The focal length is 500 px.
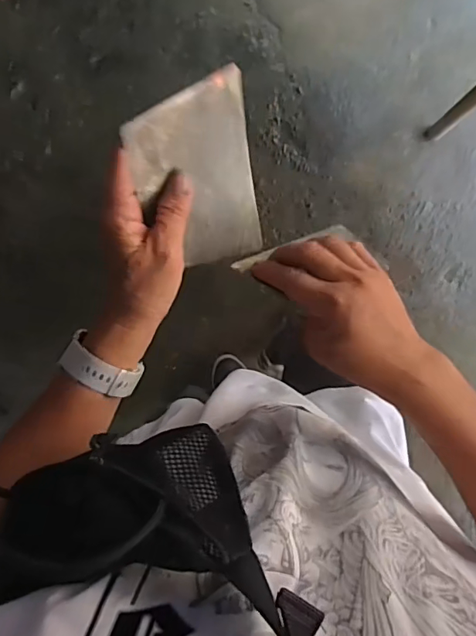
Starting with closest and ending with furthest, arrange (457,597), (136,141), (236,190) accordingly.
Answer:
(457,597) < (136,141) < (236,190)

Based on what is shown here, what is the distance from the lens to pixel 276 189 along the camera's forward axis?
141.5 cm

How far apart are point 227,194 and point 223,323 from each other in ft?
3.368

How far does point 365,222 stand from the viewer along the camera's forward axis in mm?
1383

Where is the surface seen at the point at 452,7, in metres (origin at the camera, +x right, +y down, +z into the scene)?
(0.596, -0.862, 1.377)

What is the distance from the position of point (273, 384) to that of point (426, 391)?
0.980ft

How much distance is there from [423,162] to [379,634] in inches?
55.01

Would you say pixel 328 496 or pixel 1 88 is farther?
pixel 1 88

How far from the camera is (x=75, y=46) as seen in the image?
53.09 inches

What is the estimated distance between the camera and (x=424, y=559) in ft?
0.993

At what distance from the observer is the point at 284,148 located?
4.640ft

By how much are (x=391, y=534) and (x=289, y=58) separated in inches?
54.58

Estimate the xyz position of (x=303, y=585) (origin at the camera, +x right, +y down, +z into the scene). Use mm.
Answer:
(36, 146, 272)

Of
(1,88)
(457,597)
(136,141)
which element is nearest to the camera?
(457,597)

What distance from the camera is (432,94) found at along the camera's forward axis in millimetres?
1417

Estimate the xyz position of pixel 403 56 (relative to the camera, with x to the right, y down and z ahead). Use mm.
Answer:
(462, -729, 1382)

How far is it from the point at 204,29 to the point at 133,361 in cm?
129.9

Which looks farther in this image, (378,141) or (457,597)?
(378,141)

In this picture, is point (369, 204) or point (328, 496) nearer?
point (328, 496)

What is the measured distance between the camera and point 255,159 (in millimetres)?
1409

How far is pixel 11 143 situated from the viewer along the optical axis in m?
1.338

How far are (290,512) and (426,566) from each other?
8.5cm

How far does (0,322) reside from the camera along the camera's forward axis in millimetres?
1394
